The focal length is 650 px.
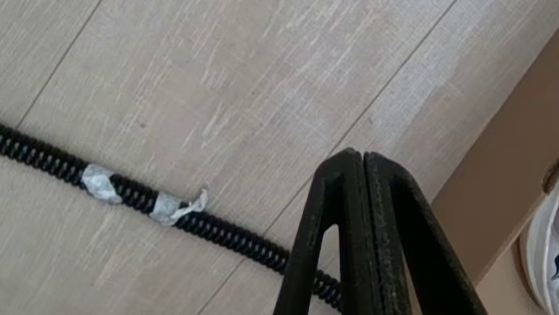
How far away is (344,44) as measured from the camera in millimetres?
490

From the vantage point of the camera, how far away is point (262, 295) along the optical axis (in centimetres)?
55.0

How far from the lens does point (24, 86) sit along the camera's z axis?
19.21 inches

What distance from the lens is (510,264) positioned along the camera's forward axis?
0.541 metres

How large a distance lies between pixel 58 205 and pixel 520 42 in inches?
15.12

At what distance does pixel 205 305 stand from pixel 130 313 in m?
0.065

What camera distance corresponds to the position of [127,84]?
49.1 centimetres

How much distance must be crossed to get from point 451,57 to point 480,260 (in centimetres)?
16.2

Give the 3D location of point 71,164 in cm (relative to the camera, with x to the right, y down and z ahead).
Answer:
(-15.6, 0.6, 49.3)

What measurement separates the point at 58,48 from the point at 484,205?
0.329m

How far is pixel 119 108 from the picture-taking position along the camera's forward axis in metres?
0.497

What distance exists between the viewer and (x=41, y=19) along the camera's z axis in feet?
1.555

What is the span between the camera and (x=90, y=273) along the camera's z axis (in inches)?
21.19

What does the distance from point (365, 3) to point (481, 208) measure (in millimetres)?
173

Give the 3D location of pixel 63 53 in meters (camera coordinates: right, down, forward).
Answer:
(-0.157, -0.075, 0.482)

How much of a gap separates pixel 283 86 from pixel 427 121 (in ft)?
0.389

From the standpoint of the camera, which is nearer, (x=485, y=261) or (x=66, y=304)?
(x=485, y=261)

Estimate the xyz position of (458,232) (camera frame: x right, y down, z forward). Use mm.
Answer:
(134, 56, 473)

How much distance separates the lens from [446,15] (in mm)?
487
